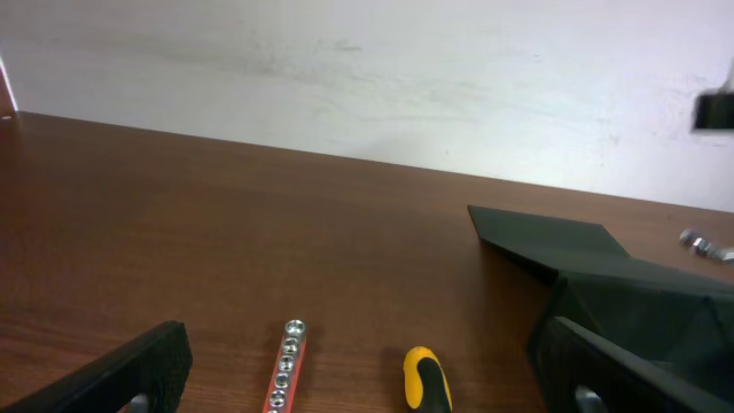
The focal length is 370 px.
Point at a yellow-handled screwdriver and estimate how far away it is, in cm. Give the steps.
Location: (427, 384)
Edge pixels: (405, 381), (446, 379)
Size in pixels = √((446 − 405)² + (381 − 379)²) = 41 px
Real size ≈ 2.7 cm
Depth = focal length × real size / size in pixels = 370 × 2.7 / 41 = 24.4 cm
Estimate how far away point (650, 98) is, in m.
0.575
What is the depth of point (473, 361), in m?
0.303
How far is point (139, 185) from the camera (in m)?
0.452
